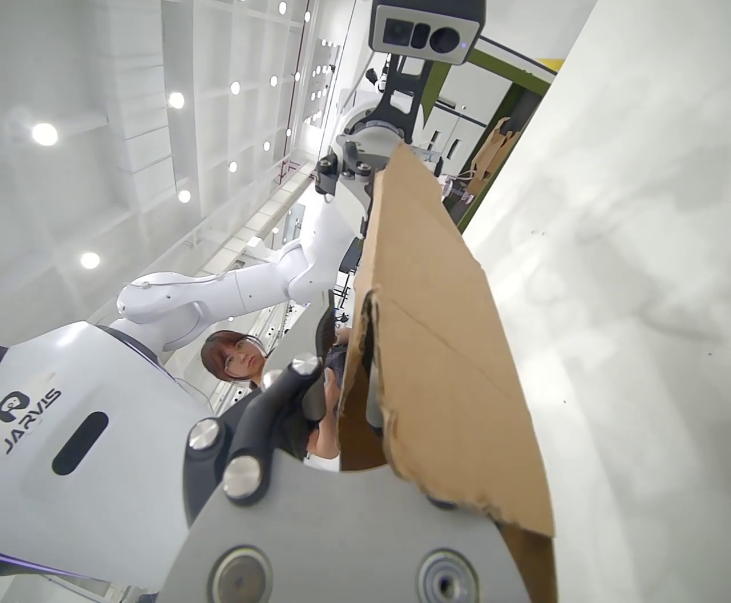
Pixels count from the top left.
Question: I need to know which is nearer the camera, the point at x=92, y=490 or the carton at pixel x=434, y=343. Use a full sentence.
Answer: Looking at the point at x=92, y=490 and the carton at pixel x=434, y=343, the camera sits closer to the carton at pixel x=434, y=343.

Question: Any idea how far the carton at pixel x=434, y=343 is from the point at x=356, y=119? A rough figure will do. Use a full sentence.
Answer: Going straight from the carton at pixel x=434, y=343 to the point at x=356, y=119 covers 238 millimetres.

Question: What's the camera depth reading for the point at x=132, y=149? A rough figure will do. Tell me briefly.
Answer: The depth at the point at x=132, y=149 is 3840 millimetres.

Question: Give me the depth of the point at x=557, y=370. A rough figure will do. Use a full sentence.
Answer: Looking through the camera, the point at x=557, y=370 is about 251 millimetres away.

Question: Camera-to-point at x=163, y=427 range? A rough figure will do. Use a full sentence.
Answer: The distance between the lens and the point at x=163, y=427 is 327 millimetres.

Question: the depth at the point at x=356, y=119? A rough figure will do. Use a full sentence.
Answer: From the viewpoint of this photo, the point at x=356, y=119 is 244 millimetres away.

